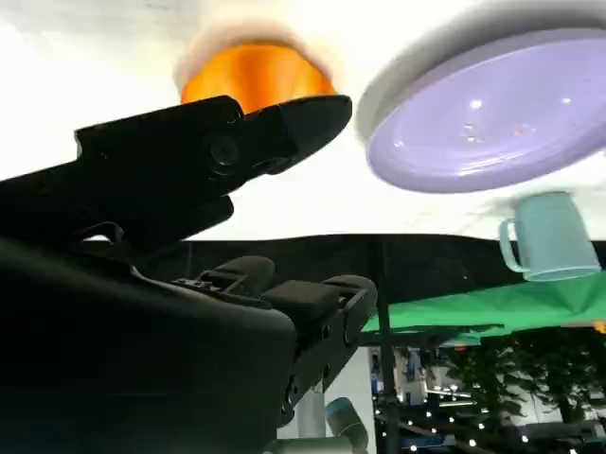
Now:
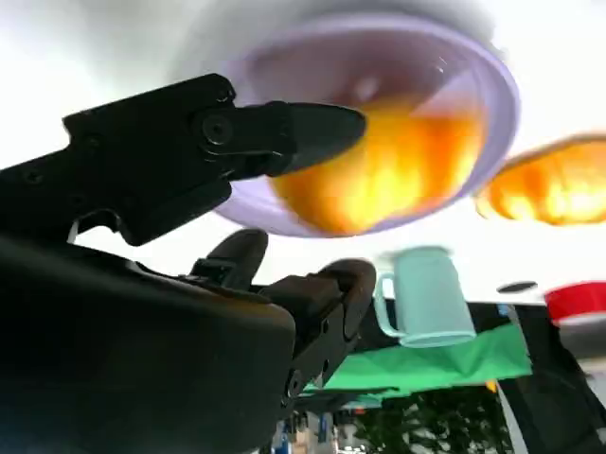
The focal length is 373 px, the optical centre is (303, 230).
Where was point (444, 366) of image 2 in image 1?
[553, 304]
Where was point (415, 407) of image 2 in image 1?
[510, 349]
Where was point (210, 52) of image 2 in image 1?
[400, 68]
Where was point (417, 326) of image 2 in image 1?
[539, 263]
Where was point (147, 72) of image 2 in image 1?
[350, 87]
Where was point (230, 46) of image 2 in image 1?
[416, 62]
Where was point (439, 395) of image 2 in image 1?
[536, 339]
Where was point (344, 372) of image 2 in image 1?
[449, 309]
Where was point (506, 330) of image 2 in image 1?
out of view
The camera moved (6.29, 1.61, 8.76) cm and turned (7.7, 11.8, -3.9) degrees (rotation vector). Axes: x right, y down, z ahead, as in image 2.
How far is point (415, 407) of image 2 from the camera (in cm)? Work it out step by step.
In image 1: (510, 349)
Lens distortion: small
With the camera's turn undone = (510, 349) rotated by (-7.7, -11.8, 3.9) degrees = (417, 405)
Parallax in x = 417 - 415 = 2 px, too small to triangulate
Depth ≈ 427.7 cm
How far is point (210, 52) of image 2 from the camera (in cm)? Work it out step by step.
In image 1: (400, 68)
Lens distortion: small
With the camera's turn undone = (400, 68) rotated by (-7.7, -11.8, 3.9) degrees = (327, 133)
Parallax in x = 327 - 210 = 117 px
Pixels from centre = 327 - 303 = 24 px
Depth = (focal length * move right - pixels from centre * move ahead) / parallax = (373 * 6.29 - 24 * 8.76) / 117 = (2346.17 - 210.24) / 117 = 2135.93 / 117 = 18.3 cm
